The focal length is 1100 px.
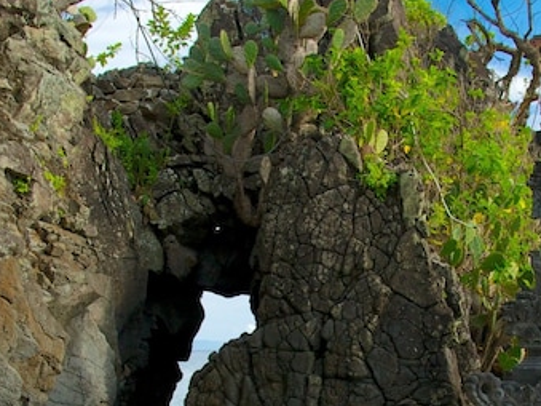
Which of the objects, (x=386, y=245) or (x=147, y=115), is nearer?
(x=386, y=245)

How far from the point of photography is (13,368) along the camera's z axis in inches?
371

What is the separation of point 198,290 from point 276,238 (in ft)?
7.95

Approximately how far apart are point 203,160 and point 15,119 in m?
2.77

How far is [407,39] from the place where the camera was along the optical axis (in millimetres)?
13195

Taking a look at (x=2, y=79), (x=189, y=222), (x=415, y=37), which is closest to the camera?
(x=2, y=79)

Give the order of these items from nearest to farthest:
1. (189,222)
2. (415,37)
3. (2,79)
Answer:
(2,79)
(189,222)
(415,37)

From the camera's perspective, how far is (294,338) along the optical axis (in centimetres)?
1101

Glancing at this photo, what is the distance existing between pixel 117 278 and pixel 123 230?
0.53 meters

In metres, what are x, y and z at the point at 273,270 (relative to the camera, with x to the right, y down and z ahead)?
(0.04, 0.70, 11.30)

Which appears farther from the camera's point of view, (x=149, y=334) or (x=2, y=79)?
(x=149, y=334)

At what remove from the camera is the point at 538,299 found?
8.93 meters

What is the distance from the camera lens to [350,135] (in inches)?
458

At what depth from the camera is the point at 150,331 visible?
12.7m

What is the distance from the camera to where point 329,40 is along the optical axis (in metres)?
12.8

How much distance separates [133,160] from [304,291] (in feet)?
8.65

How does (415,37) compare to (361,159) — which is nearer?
(361,159)

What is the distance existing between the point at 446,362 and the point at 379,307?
858 mm

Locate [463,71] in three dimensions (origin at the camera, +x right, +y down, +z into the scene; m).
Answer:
(2.74, -1.86, 15.57)

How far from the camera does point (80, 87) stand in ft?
37.7

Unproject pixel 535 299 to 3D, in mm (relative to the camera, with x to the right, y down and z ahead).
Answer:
(2197, 797, 8959)

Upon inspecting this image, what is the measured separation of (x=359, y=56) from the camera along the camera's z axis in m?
11.9

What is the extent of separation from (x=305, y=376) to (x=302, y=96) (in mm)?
3147
